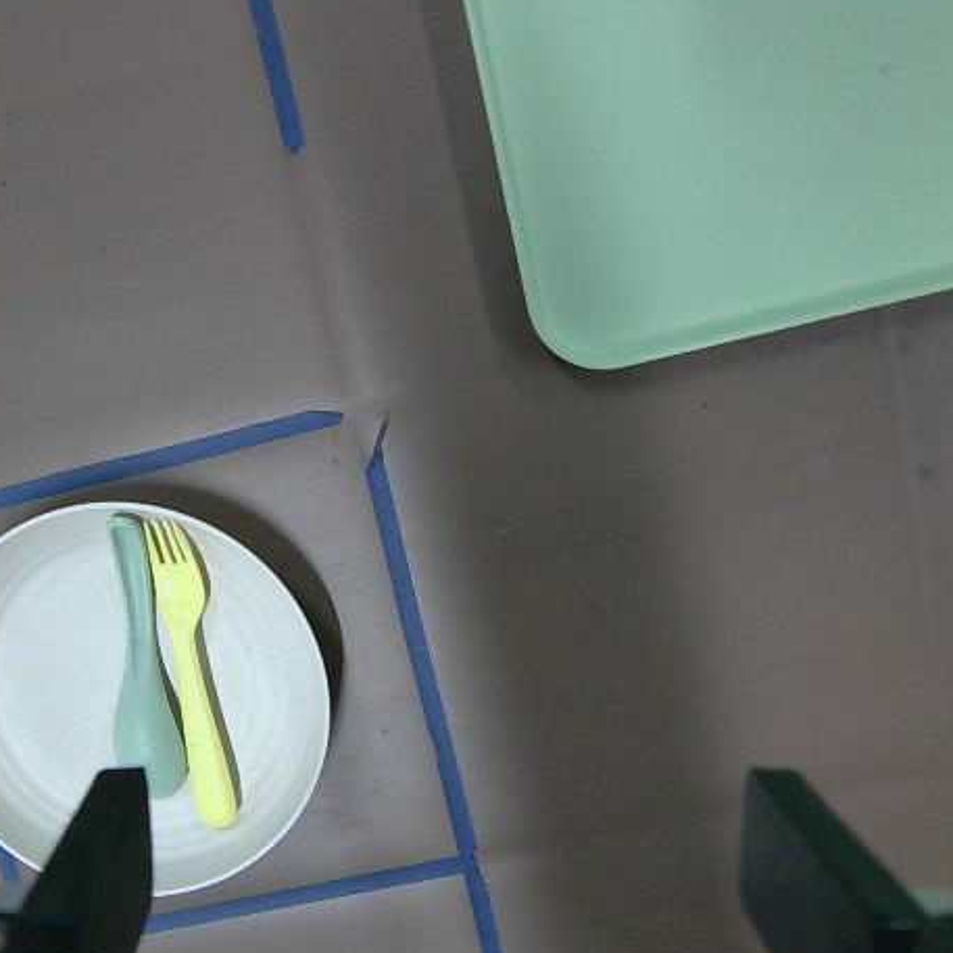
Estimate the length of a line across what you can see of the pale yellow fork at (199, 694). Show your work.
Physical size ≈ 15.9 cm
Opposite edges: (167, 520), (224, 826)
Size in the image = sqrt((224 - 167)^2 + (826 - 520)^2) = 311 px
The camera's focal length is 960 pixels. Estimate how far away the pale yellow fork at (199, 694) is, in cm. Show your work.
Distance from the camera = focal length * physical size / size in the image = 960 * 15.9 / 311 = 49.1 cm
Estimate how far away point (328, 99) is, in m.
0.438
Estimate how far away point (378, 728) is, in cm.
48.3
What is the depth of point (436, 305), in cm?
44.9
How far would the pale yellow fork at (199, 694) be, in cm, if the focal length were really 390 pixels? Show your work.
Distance from the camera = focal length * physical size / size in the image = 390 * 15.9 / 311 = 19.9 cm
